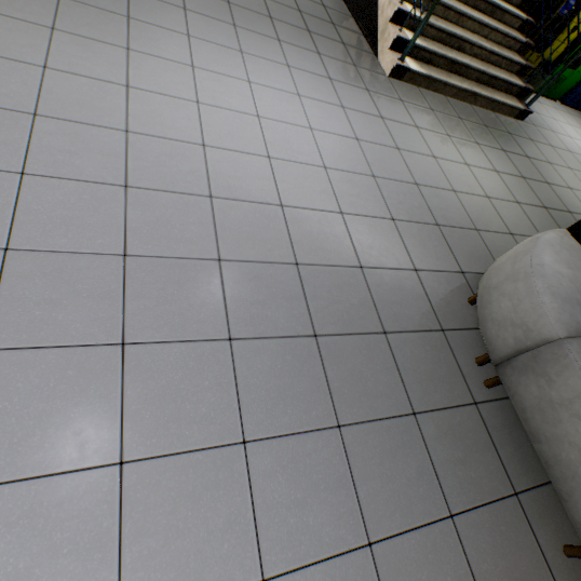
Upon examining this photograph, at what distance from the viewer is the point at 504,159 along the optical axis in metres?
4.51

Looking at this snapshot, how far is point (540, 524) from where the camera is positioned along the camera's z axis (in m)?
1.90

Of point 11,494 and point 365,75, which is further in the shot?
point 365,75

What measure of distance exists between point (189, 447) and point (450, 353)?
1.75 m

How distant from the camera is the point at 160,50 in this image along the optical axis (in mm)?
2889

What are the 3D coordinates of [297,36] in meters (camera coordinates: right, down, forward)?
(0.08, -2.96, 4.09)

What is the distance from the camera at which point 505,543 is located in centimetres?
176

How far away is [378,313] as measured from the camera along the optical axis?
89.0 inches

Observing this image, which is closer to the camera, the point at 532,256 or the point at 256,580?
the point at 256,580

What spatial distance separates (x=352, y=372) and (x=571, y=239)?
1887 millimetres

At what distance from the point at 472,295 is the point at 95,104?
3.04 m

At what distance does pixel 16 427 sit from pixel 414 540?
1755 mm

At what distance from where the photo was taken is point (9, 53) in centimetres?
223

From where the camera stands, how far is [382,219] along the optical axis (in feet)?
9.26

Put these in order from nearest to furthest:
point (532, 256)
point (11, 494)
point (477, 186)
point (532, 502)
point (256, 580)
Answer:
point (11, 494) → point (256, 580) → point (532, 502) → point (532, 256) → point (477, 186)

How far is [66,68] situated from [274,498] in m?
2.96

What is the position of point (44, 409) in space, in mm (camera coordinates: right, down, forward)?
(-960, 466, 1315)

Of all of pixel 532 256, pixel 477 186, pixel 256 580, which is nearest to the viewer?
pixel 256 580

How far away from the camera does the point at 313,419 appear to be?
1.72m

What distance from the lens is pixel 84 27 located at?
2665mm

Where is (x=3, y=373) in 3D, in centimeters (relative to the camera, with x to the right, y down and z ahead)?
(-113, 33, 133)

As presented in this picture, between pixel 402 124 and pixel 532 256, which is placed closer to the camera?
pixel 532 256

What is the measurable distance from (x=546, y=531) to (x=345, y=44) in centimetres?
521
